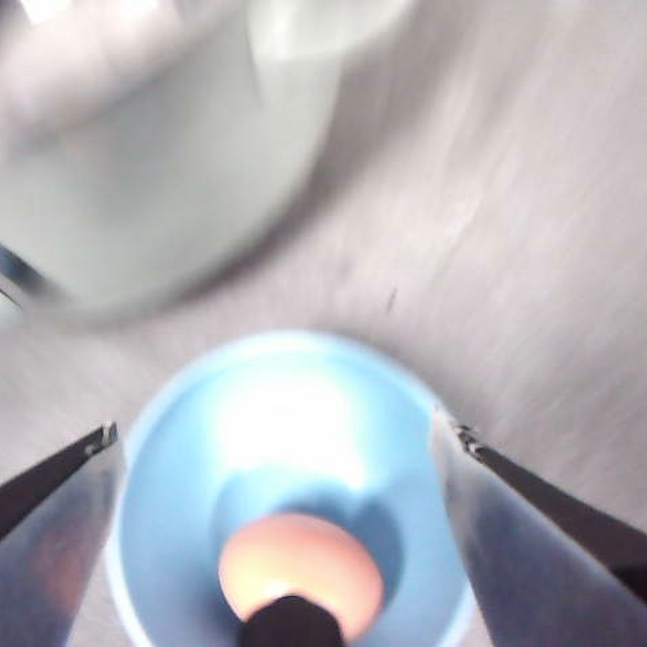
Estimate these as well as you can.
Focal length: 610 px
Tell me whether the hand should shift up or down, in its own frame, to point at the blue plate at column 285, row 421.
Down
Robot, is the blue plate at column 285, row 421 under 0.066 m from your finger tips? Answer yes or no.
No
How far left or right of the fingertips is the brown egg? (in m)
Right by 0.002 m
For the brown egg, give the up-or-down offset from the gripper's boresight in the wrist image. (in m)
Down by 0.076 m
